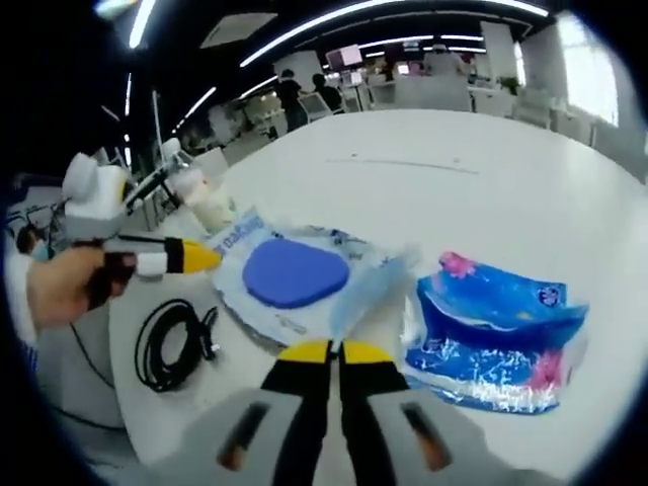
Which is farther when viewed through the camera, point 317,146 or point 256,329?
point 317,146

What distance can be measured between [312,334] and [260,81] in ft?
18.832

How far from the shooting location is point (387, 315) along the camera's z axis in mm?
148

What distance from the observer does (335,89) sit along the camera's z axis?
7.889 feet

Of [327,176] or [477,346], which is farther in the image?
[327,176]

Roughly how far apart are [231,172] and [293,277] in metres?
0.599

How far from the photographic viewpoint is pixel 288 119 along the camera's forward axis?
3182 millimetres

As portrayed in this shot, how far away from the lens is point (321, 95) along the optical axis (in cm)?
229.9

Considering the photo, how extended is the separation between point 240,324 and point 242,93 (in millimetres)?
5647

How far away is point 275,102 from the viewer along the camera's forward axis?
4202 mm

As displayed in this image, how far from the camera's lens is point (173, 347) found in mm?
164

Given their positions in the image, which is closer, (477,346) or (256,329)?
(477,346)

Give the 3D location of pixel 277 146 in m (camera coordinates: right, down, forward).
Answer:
(-0.201, -0.365, 0.695)

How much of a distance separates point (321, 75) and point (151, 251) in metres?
3.217

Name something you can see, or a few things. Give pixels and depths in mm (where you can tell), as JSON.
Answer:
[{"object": "blue tissue pack", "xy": [496, 329], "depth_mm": 89}, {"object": "black cable", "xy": [172, 338]}]

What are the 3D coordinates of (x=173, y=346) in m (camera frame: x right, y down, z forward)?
(-0.176, 0.111, 0.165)

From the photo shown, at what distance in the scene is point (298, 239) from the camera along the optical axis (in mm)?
219

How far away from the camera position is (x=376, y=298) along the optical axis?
5.83 inches
